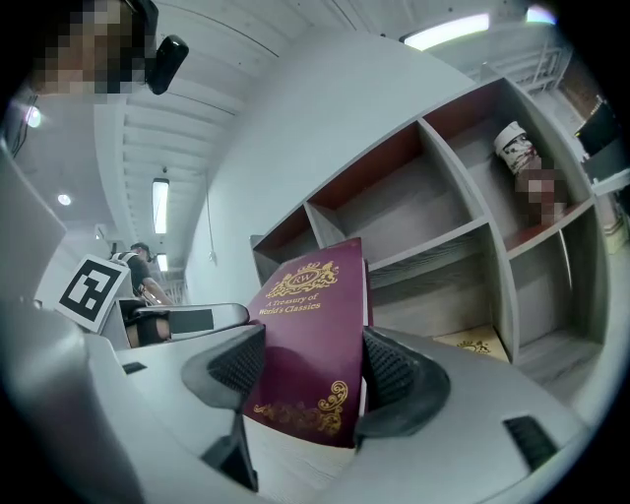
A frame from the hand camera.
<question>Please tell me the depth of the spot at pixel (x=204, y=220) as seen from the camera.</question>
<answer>~1.578 metres.</answer>
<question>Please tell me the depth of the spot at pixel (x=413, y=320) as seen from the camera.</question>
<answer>~0.325 metres.</answer>
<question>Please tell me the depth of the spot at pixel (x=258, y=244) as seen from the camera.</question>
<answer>~0.523 metres.</answer>
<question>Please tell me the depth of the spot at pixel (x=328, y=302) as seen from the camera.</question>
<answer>~0.129 metres.</answer>
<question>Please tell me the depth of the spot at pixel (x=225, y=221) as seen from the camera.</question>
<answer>~1.086 metres.</answer>
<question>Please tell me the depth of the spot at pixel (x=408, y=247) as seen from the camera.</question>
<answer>~0.330 metres.</answer>
